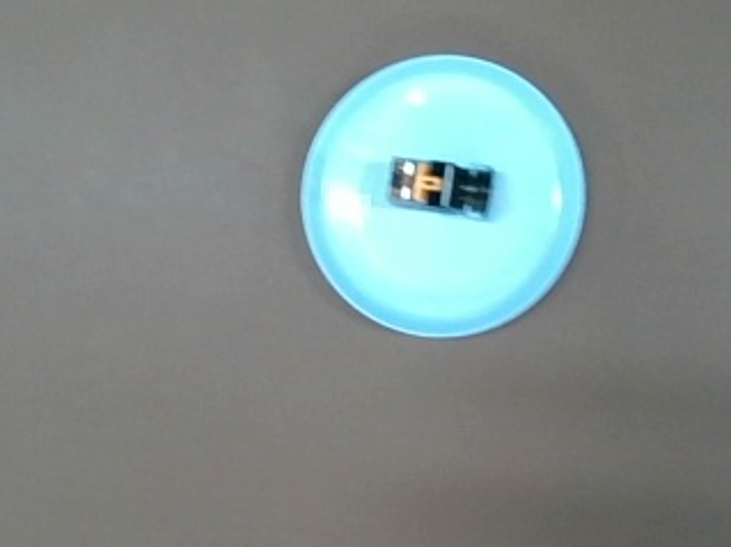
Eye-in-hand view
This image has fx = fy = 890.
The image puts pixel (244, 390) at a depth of 63.1cm.
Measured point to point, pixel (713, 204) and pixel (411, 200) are 20.4cm apart.
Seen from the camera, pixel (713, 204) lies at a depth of 61.0cm.
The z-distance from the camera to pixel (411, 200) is 58.9cm.
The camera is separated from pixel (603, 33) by 61.5cm.
